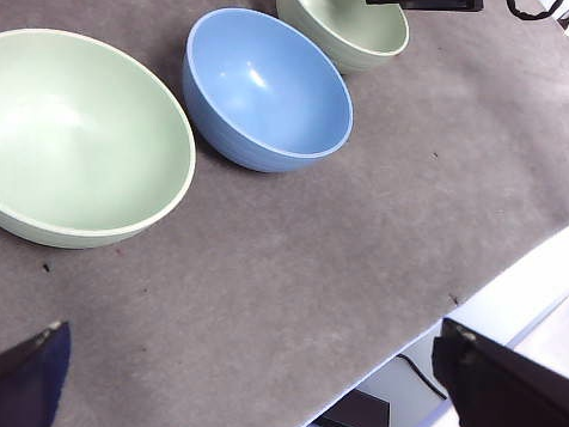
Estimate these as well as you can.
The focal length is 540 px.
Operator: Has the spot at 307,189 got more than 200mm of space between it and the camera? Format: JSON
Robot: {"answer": true}
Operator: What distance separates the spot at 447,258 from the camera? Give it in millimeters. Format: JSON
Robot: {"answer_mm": 489}
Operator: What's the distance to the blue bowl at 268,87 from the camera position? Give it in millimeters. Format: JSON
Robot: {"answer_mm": 465}
